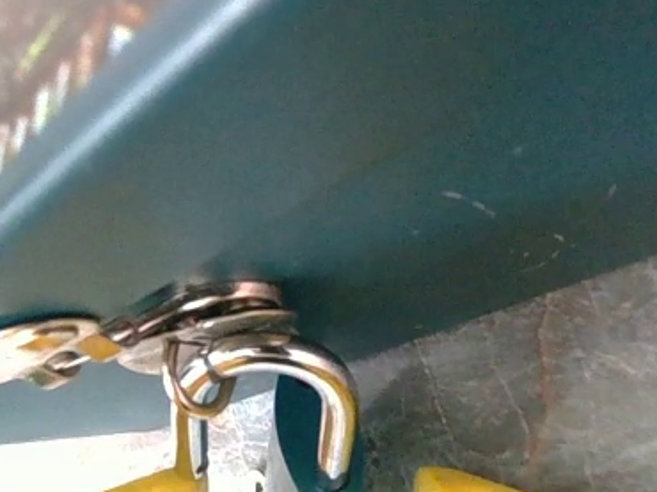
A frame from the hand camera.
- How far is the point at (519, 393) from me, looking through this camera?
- 9.5 cm
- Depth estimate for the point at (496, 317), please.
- 9.8 cm
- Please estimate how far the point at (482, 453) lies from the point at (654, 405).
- 2.5 cm
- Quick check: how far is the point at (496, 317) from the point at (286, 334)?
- 3.5 cm
